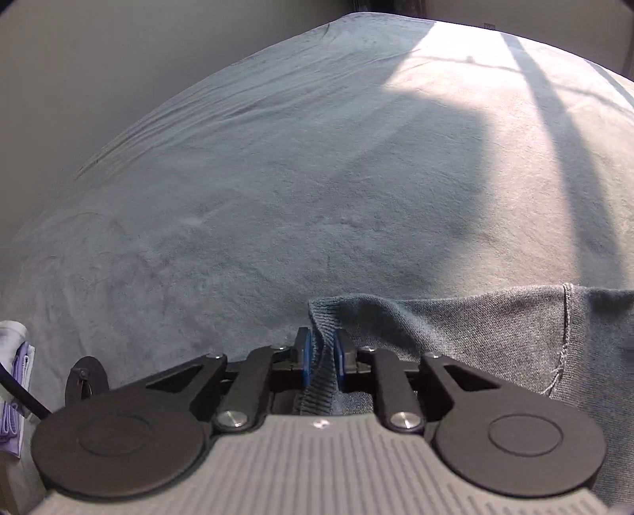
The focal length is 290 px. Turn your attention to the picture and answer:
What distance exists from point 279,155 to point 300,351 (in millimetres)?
285

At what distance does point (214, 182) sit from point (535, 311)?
0.353 m

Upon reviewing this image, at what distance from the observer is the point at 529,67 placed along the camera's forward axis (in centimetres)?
42.6

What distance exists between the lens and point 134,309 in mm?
241

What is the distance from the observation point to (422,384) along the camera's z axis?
0.080 meters

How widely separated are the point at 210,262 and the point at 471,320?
0.217m

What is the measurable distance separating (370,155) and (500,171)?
0.458ft

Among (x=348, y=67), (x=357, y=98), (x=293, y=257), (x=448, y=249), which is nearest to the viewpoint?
(x=448, y=249)

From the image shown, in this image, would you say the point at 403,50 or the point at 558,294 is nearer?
the point at 558,294

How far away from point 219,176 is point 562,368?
1.280 feet

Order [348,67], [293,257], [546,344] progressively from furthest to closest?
1. [348,67]
2. [293,257]
3. [546,344]

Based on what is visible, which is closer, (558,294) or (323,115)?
(558,294)

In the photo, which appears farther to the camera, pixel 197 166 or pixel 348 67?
pixel 348 67

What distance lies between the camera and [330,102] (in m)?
0.407

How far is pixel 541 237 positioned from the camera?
193 millimetres

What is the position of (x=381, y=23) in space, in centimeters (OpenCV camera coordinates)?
(23.5, -90.2, 81.7)

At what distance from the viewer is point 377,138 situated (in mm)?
316

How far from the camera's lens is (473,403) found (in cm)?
5.7

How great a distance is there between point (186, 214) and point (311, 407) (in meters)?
0.261

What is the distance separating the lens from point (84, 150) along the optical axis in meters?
0.864

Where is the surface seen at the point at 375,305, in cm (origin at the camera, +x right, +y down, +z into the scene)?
(3.7, 2.8, 19.0)

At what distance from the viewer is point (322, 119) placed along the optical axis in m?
0.373

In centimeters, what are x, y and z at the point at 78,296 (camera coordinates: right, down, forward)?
(-30.6, 4.3, 27.9)
